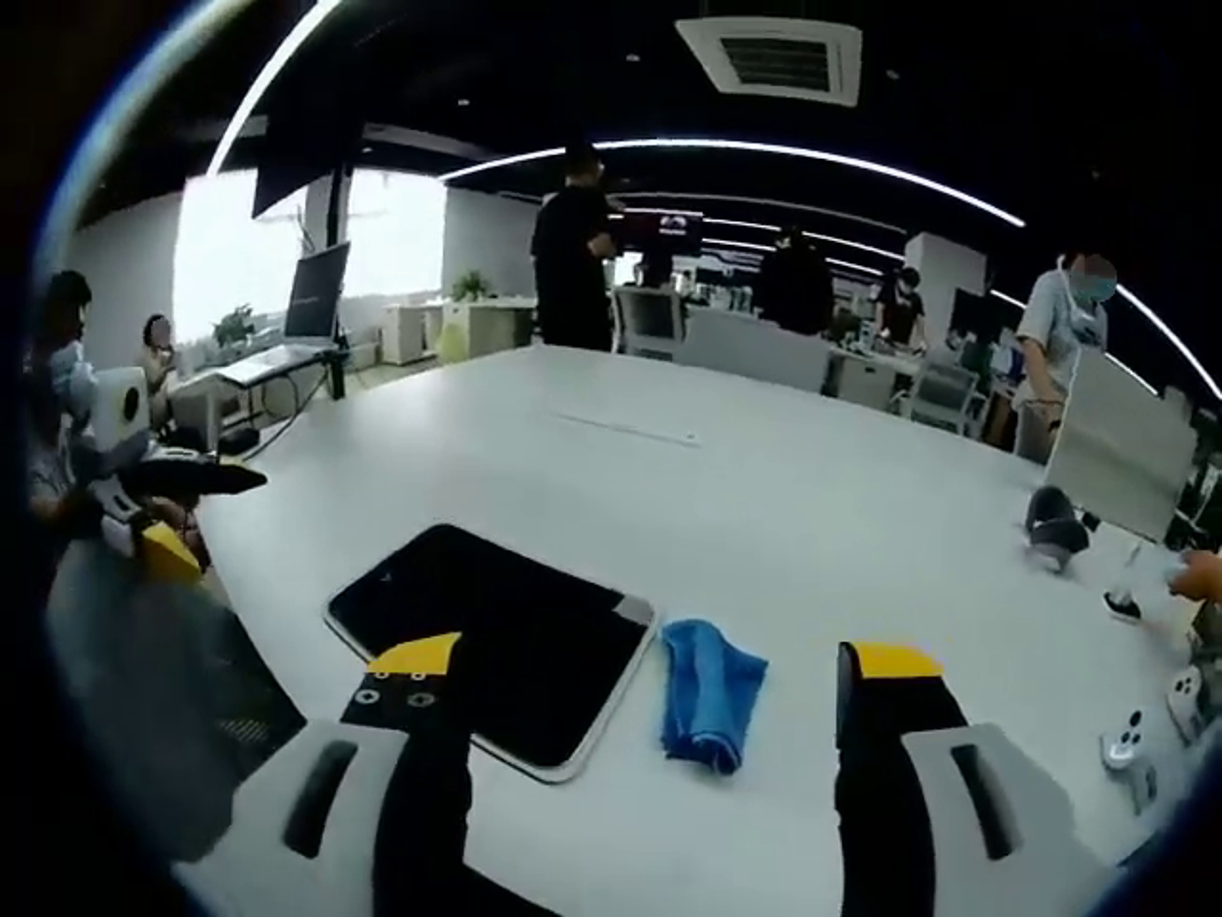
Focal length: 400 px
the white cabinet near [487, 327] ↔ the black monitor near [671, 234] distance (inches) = 82
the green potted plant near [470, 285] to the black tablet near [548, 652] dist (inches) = 177
